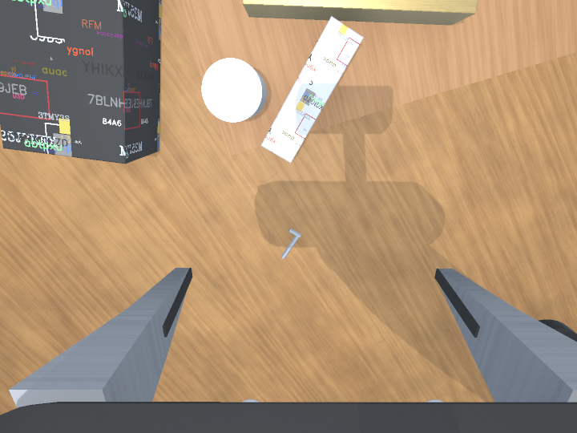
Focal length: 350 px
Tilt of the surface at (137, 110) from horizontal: 90°
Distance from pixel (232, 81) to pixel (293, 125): 7 centimeters
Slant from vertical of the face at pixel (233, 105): 90°
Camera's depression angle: 72°
